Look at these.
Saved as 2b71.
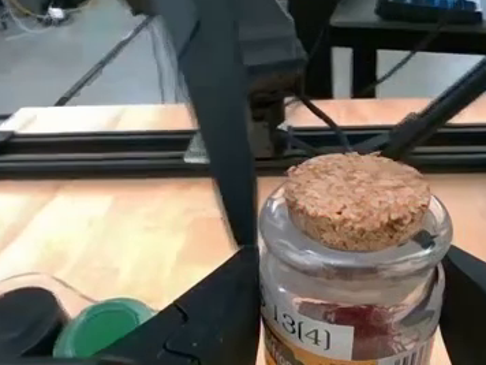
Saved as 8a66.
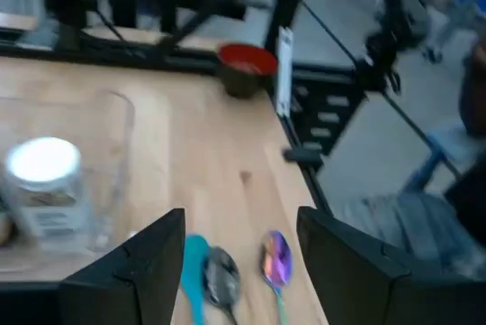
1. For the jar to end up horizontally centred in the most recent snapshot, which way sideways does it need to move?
right
